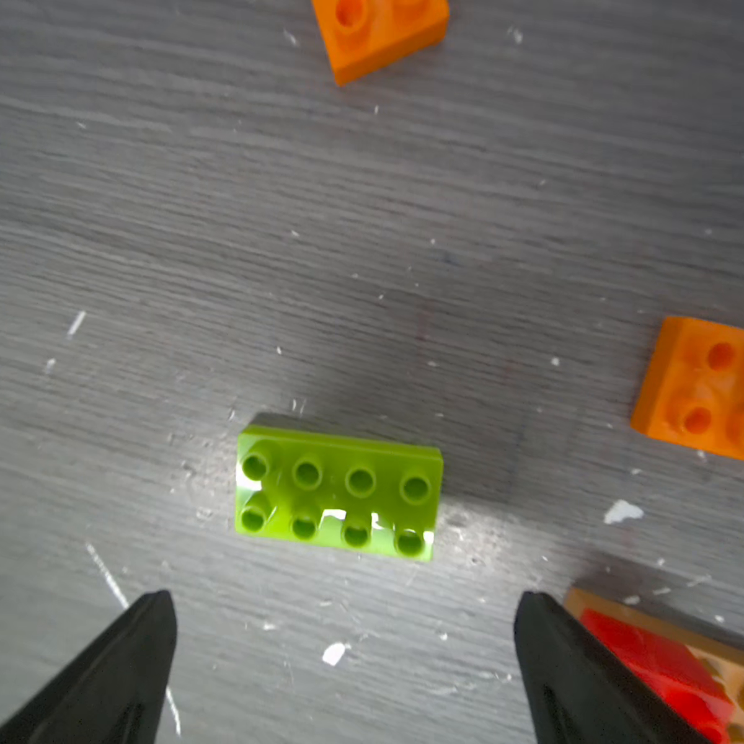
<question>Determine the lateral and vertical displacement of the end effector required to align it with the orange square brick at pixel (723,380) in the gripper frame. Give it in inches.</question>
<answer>3.7 to the right, 1.5 up</answer>
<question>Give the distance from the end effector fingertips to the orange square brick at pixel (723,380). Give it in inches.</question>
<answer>4.2</answer>
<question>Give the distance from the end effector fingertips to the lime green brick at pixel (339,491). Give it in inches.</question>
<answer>1.2</answer>
